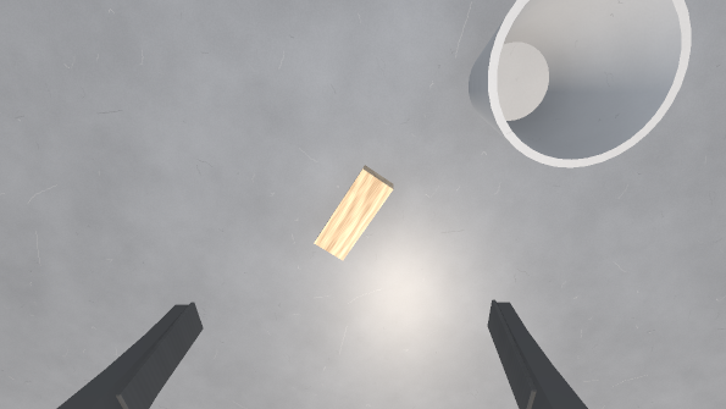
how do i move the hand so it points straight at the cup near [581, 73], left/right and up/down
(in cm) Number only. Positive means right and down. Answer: +10.6, -7.1
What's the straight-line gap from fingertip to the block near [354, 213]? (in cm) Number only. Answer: 9.2
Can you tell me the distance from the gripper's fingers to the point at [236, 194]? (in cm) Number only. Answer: 13.5
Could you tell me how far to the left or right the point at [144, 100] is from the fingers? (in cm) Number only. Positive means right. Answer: -12.6
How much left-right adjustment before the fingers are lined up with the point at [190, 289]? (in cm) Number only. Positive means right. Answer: -12.6
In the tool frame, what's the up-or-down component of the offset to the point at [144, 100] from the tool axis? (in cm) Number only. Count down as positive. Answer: -5.6
